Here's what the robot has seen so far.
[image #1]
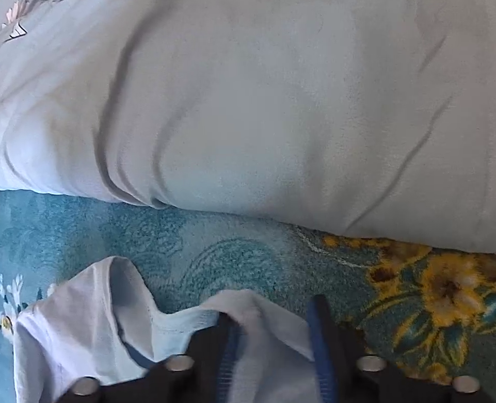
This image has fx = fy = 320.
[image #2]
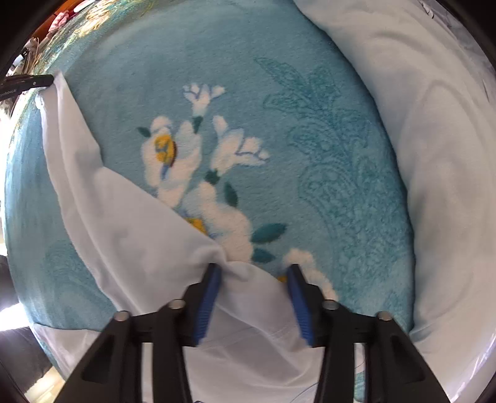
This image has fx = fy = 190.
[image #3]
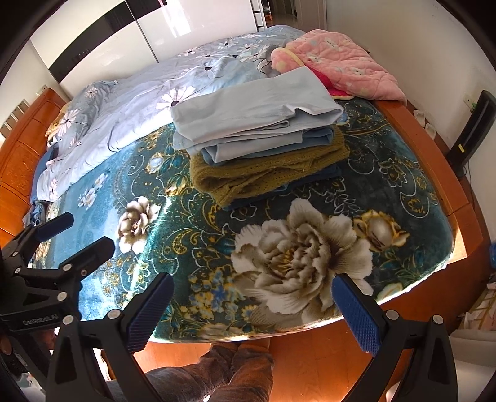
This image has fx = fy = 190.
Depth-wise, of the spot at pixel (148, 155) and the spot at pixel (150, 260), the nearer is the spot at pixel (150, 260).
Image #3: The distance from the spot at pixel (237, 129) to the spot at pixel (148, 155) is 449 millimetres.
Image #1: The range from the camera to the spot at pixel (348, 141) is 141 millimetres.
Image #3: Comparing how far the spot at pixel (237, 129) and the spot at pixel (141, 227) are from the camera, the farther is the spot at pixel (141, 227).
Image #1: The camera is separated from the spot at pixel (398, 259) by 159 millimetres.
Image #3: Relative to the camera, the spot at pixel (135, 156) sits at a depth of 558 millimetres.
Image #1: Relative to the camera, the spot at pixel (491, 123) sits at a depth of 119 millimetres.
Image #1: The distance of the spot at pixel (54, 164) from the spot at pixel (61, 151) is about 18 millimetres.
